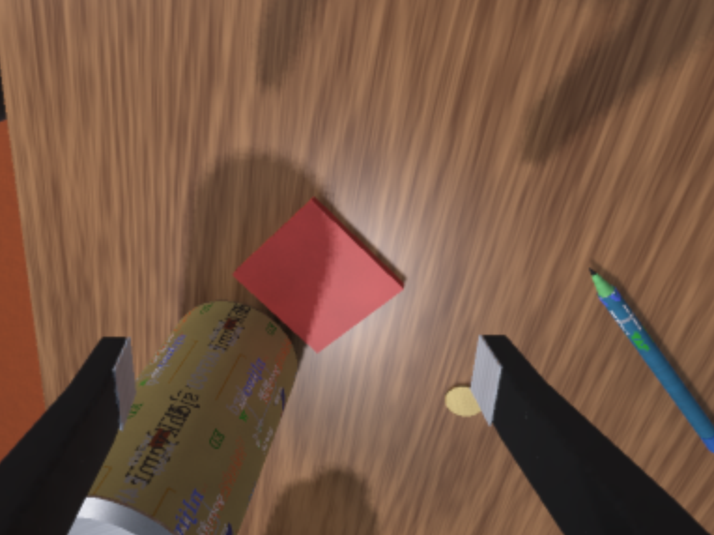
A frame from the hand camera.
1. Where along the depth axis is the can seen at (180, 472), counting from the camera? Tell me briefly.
That's 18.3 centimeters.
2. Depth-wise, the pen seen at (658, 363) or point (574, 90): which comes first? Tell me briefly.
Point (574, 90) is the nearer one.
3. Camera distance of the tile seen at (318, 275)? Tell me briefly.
25.0 centimeters or so.
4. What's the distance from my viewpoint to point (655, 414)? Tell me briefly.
It's about 26.5 centimeters away.
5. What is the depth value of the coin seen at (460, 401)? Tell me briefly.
About 27.6 centimeters from the camera.
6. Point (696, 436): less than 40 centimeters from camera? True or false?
True.
